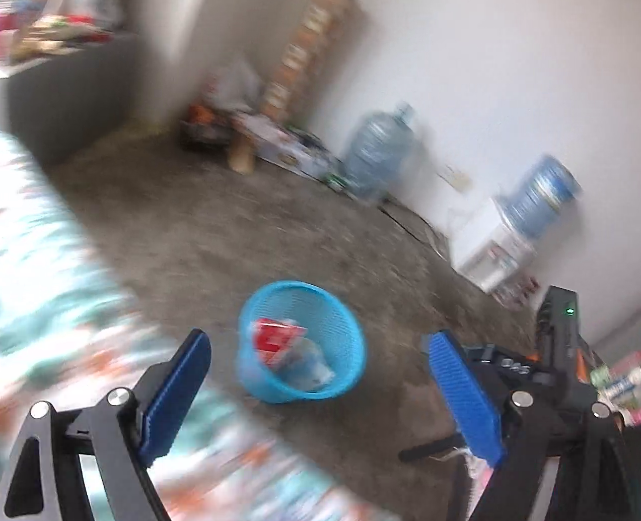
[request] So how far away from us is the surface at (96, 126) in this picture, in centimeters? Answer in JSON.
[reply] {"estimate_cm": 83.1}
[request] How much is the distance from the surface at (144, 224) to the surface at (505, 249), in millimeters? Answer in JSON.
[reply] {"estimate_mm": 1492}
